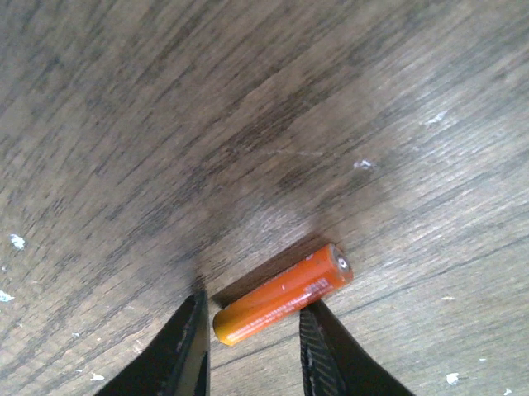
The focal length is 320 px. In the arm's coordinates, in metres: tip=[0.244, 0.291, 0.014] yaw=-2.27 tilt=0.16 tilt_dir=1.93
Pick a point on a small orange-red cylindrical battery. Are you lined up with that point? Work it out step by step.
Small orange-red cylindrical battery: at (281, 294)
Where the gripper would land: (268, 314)
Error right in the picture ~ 0.004 m
Error up in the picture ~ 0.014 m
Picture right, in the arm's axes = (cos(yaw), sin(yaw)) = (cos(-2.27), sin(-2.27)) = (-0.644, -0.765)
Picture up, in the arm's axes = (-sin(yaw), cos(yaw)) = (0.765, -0.644)
Move = error right * picture right + error up * picture up = 0.004 * (-0.644, -0.765) + 0.014 * (0.765, -0.644) = (0.008, -0.012) m
New position = tip + move = (0.244, 0.291) + (0.008, -0.012) = (0.252, 0.279) m
Distance to move = sqrt(0.008**2 + (-0.012)**2) = 0.014 m
Lined up (within 0.02 m)? 0.014 < 0.02, so yes
